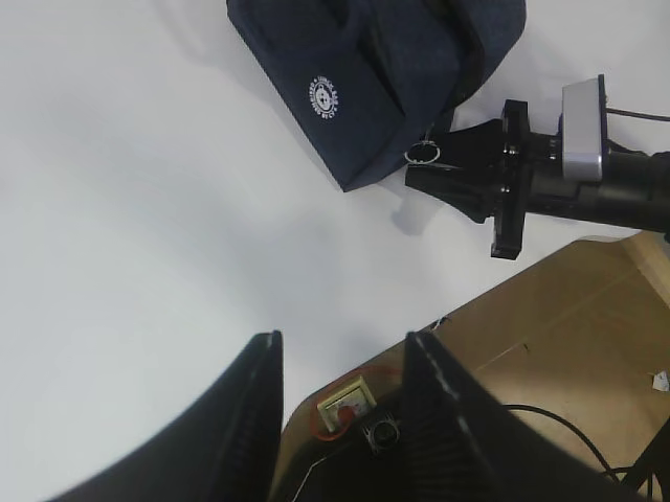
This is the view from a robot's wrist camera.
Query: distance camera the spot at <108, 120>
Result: Estimated at 18.6 inches.
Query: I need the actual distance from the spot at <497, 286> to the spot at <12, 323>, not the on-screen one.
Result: Somewhere around 16.6 inches.
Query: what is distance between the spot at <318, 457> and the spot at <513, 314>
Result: Around 23.0 inches.
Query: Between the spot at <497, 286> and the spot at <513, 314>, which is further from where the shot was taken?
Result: The spot at <513, 314> is the farther one.
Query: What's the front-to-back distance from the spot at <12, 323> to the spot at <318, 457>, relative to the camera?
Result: Around 27.1 inches, I think.
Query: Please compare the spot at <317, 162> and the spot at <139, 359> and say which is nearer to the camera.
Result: The spot at <139, 359> is nearer the lens.
